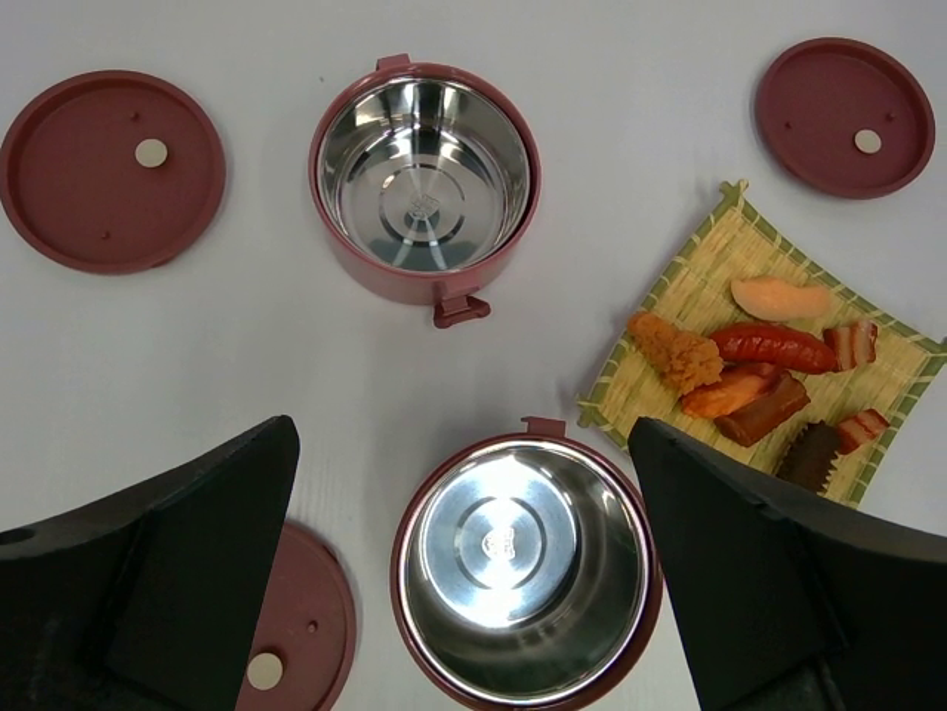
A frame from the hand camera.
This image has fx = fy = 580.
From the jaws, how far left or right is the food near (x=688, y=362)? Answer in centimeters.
Around 14.2 centimeters right.
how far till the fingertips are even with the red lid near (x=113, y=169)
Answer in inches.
About 10.7 inches along the axis.
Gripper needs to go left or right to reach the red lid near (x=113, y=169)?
My answer: left.
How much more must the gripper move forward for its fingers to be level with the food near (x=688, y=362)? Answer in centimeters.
16.7 centimeters forward.
